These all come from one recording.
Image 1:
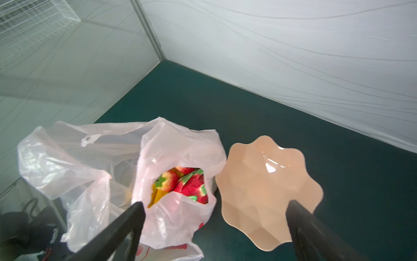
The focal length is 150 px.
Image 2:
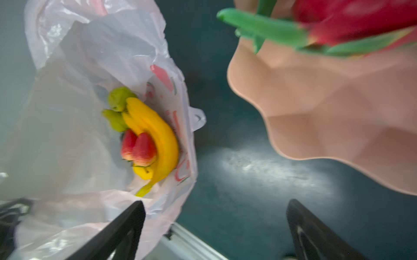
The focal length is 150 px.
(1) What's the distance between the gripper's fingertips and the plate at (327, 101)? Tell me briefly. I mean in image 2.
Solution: The plate at (327, 101) lies roughly 17.7 cm from the fingertips.
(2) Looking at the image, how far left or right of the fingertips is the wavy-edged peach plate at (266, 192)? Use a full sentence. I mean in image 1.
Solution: Laterally, the wavy-edged peach plate at (266, 192) lies away from the gripper tips by 15.7 cm right.
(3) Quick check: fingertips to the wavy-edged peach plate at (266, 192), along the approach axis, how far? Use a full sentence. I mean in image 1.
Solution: Only counting the approach direction, the wavy-edged peach plate at (266, 192) is forward of the fingertip plane by 24.0 cm.
